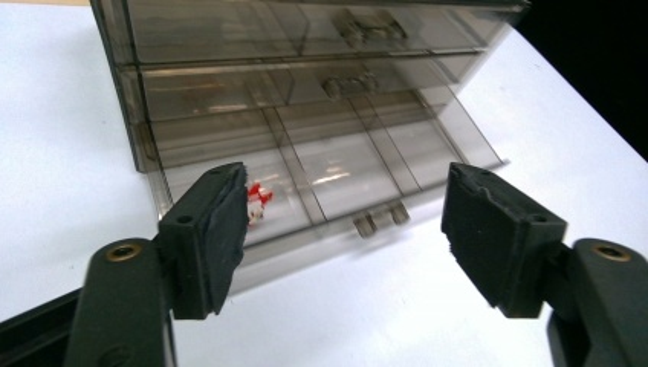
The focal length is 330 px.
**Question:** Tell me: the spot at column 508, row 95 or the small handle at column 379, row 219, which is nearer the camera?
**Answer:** small handle at column 379, row 219

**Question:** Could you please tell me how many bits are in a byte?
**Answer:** Eight bits

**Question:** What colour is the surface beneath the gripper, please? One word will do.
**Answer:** White

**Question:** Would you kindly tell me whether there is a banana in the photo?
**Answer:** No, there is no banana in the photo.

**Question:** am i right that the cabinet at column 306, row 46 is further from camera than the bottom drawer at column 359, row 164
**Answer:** No.

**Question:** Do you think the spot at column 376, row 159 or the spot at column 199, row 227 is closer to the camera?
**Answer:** spot at column 199, row 227

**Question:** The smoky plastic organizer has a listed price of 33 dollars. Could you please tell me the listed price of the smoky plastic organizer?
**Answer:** 33 dollars

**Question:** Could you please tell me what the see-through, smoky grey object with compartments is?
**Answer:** A small drawer organizer

